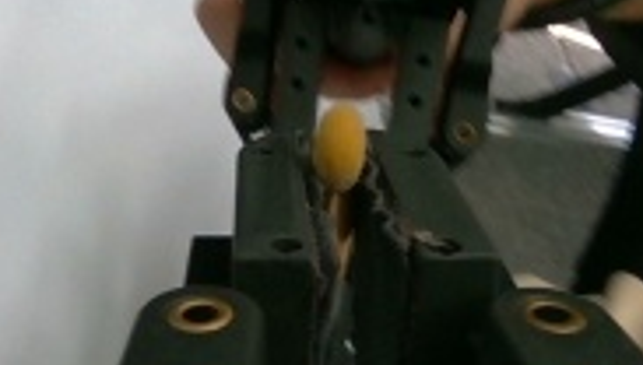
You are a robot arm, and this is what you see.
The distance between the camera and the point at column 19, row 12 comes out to forty-three centimetres.
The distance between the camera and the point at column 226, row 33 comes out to twenty centimetres.
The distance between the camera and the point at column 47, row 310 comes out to thirty-one centimetres.
